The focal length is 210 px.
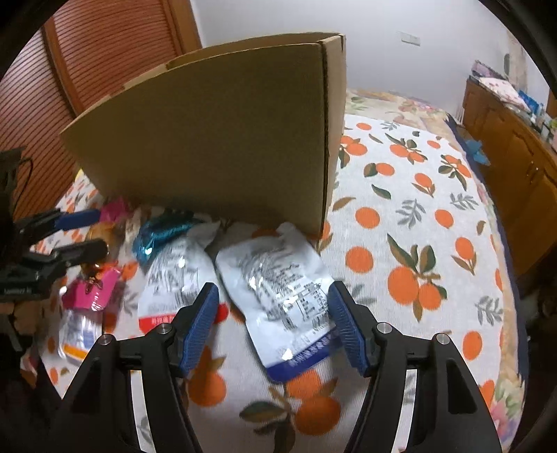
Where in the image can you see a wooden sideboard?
[515, 139]

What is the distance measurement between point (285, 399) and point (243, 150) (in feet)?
0.447

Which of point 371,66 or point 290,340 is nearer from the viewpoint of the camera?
point 290,340

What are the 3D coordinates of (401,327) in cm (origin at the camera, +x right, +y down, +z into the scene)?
(7.8, 5.8, 10.3)

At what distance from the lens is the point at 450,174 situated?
16.6 centimetres

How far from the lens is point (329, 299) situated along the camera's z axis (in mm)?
110

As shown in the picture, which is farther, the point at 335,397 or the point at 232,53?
the point at 335,397

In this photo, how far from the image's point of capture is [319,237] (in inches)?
5.91

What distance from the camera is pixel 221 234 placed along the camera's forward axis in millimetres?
164

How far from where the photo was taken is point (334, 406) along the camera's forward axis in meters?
0.084

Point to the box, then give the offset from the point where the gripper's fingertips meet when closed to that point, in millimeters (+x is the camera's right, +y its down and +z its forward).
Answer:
[243,133], offset (-15, -83, -34)

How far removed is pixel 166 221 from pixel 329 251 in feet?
0.423

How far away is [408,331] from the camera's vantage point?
0.329 feet

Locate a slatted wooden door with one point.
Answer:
(87, 63)

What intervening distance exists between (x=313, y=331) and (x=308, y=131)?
0.100 meters

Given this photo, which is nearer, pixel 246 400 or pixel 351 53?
pixel 246 400

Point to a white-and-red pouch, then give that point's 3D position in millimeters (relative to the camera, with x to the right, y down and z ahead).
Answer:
(178, 279), at (-61, 31, 126)

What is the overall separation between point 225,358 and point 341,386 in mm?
69

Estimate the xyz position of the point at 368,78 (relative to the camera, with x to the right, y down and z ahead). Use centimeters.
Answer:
(84.2, -133.6, 139.0)

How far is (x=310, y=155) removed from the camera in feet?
0.313

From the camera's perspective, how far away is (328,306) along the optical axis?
0.361 ft
